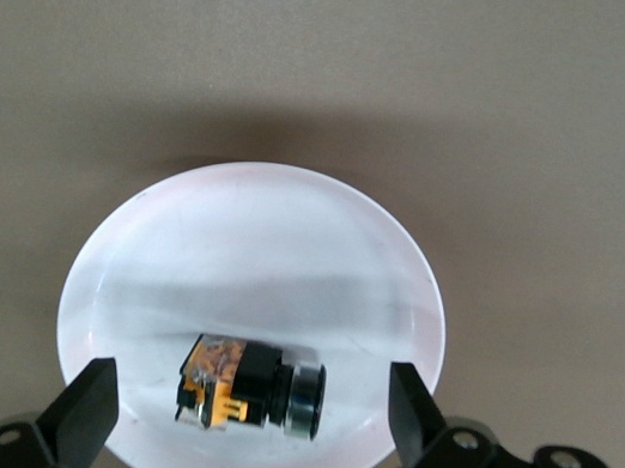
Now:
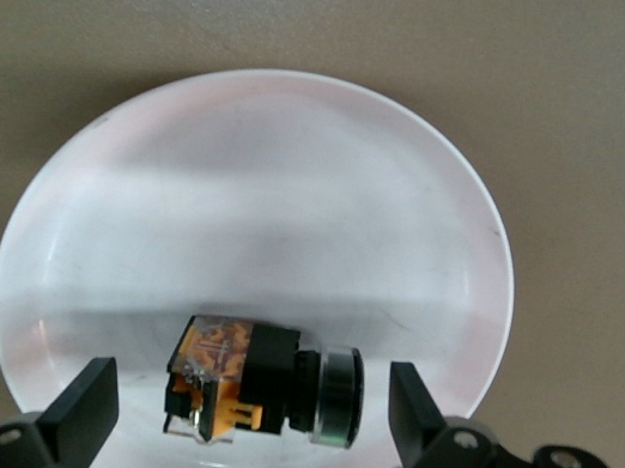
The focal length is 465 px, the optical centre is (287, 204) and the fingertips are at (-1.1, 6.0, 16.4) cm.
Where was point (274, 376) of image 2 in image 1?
[257, 382]
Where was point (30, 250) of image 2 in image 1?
[86, 281]
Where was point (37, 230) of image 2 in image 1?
[92, 266]
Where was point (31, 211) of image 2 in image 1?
[89, 254]
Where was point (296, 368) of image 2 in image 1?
[274, 377]
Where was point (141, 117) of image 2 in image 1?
[170, 191]
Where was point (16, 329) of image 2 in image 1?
[72, 339]
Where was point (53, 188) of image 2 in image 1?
[104, 238]
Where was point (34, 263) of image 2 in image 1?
[88, 290]
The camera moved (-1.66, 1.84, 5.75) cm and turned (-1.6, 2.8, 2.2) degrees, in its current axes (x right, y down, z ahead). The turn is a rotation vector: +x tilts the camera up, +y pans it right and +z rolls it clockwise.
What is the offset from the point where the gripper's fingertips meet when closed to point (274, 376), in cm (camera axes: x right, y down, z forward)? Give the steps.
In image 1: (257, 382)
Lens distortion: small
Corrected for the turn = (257, 382) rotated by (1.6, -2.8, -2.2) degrees = (241, 369)
Disparity in x = 241 - 274 = -33 px
Pixels from centre = 241 - 287 = -46 px
Depth = (focal length * move right - pixels from centre * move ahead) / disparity = (465 * (-1.66) - (-46) * 5.75) / (-33) = (-771.9 - (-264.5)) / (-33) = -507.4 / (-33) = 15.4 cm
Right of the camera = (x - centre x) * depth / focal length = (274 - 287) * 15.4 / 465 = -0.4 cm
Down from the camera = (y - centre y) * depth / focal length = (376 - 204) * 15.4 / 465 = 5.7 cm
Offset = (right, down, depth) - fingertips = (-0.4, 5.7, 15.4) - (-1.1, 6.0, 16.4) = (0.7, -0.3, -1.0) cm
If I closed now, would that point be between the fingertips? yes
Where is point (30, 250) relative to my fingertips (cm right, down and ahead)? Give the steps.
In image 1: (86, 281)
Lens distortion: small
Corrected for the turn = (86, 281) rotated by (1.6, -2.8, -2.2) degrees = (62, 278)
Disparity in x = 62 - 30 = 32 px
Pixels from centre = 62 - 287 = -225 px
Depth = (focal length * move right - pixels from centre * move ahead) / disparity = (465 * (-1.66) - (-225) * 5.75) / 32 = (-771.9 - (-1293.75)) / 32 = 521.85 / 32 = 16.3 cm
Right of the camera = (x - centre x) * depth / focal length = (30 - 287) * 16.3 / 465 = -9.0 cm
Down from the camera = (y - centre y) * depth / focal length = (250 - 204) * 16.3 / 465 = 1.6 cm
Offset = (right, down, depth) - fingertips = (-9.0, 1.6, 16.3) - (-1.1, 6.0, 16.4) = (-7.9, -4.4, -0.1) cm
If I closed now, would that point be between the fingertips? no
